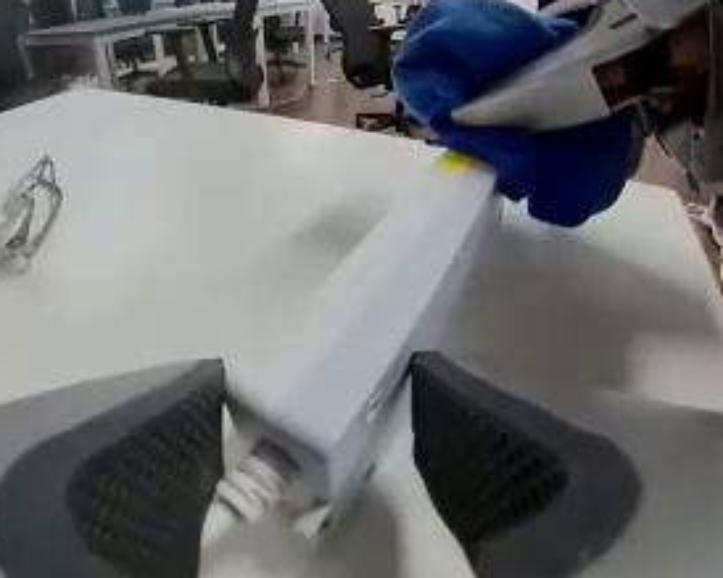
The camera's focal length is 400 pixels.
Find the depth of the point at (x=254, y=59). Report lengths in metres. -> About 1.768 metres.
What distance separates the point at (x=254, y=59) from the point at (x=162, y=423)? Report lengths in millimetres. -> They're about 2140 millimetres apart.
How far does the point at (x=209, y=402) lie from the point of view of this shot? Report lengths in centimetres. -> Roughly 8.8 centimetres from the viewpoint.
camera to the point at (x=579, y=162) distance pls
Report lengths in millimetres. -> Looks like 171 millimetres.
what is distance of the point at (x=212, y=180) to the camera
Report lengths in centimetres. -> 27.8 centimetres, roughly.
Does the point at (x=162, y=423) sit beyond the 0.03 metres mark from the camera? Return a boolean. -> true
